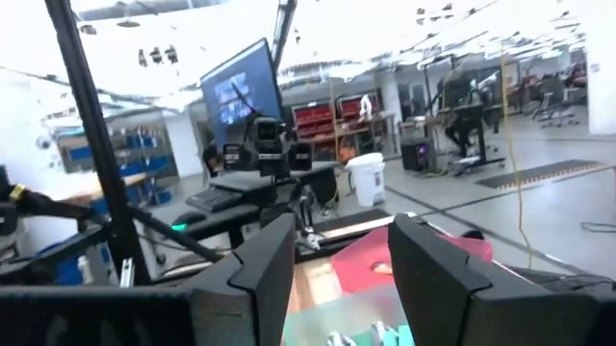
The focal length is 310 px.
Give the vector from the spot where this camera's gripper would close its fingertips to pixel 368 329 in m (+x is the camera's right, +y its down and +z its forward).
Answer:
(0.079, 0.226, 0.383)

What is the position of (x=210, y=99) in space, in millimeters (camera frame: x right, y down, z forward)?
(-537, -406, 1639)

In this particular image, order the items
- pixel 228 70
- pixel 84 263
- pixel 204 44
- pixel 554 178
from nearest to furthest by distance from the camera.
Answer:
1. pixel 228 70
2. pixel 84 263
3. pixel 554 178
4. pixel 204 44

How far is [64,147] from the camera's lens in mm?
3755

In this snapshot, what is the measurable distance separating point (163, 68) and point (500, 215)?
486.5 cm

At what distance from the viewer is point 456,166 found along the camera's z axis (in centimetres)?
456.6

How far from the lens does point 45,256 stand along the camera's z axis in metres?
0.733

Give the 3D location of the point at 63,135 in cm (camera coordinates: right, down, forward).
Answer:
(-303.8, -49.2, 374.8)

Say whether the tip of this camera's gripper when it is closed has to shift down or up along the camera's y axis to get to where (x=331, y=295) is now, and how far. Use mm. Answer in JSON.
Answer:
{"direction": "down", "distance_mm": 220}

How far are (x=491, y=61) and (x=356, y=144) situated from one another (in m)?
2.621

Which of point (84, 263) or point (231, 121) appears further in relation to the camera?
point (84, 263)

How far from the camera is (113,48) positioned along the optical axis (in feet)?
14.679

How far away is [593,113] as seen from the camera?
4.627 meters

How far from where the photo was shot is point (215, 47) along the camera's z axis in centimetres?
475.8

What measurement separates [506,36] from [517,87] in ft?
2.892

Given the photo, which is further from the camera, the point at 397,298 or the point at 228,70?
the point at 228,70

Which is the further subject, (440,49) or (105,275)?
(440,49)

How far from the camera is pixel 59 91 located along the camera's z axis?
12.389 feet

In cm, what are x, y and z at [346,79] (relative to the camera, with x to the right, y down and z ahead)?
(58.1, -164.9, 527.8)

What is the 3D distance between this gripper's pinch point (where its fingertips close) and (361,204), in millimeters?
3894

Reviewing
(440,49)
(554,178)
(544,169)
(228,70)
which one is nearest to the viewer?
(228,70)

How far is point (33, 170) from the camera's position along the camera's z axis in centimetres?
350.9

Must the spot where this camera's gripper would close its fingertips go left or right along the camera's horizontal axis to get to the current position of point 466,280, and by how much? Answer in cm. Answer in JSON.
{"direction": "right", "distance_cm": 2.2}

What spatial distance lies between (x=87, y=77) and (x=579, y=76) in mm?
6782

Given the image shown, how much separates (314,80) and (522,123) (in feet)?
12.024

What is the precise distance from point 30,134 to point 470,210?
497.2cm

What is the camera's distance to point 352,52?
5194 mm
